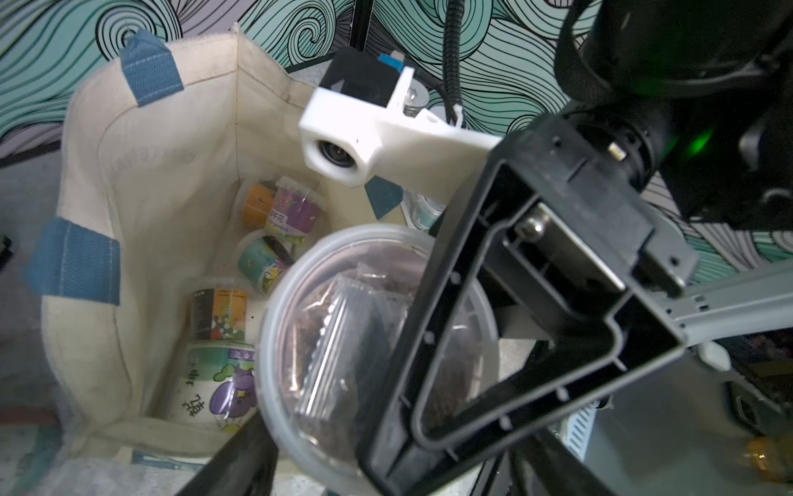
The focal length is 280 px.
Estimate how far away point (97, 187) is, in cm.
17.3
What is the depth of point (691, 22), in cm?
9.0
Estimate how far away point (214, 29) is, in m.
0.478
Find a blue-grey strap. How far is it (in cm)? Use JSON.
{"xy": [75, 262], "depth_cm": 14.4}
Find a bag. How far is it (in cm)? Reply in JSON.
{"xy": [183, 119], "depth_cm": 24.6}
